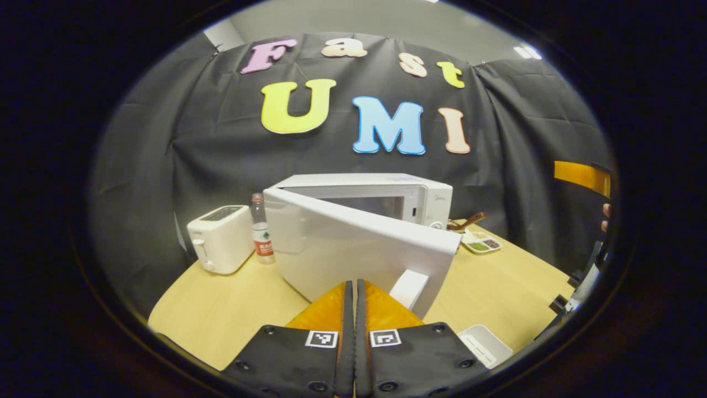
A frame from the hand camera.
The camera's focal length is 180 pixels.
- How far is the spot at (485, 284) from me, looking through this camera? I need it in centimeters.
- The spot at (485, 284) sits about 34.0 centimeters away.
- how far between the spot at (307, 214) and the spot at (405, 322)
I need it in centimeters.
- Around 18.2 centimeters, point to point.
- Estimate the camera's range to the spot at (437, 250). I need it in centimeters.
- That's 12.1 centimeters.
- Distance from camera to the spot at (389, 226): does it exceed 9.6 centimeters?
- yes
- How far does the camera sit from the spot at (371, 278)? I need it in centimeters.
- That's 17.1 centimeters.
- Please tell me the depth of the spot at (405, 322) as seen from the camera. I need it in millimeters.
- Approximately 77 millimeters.
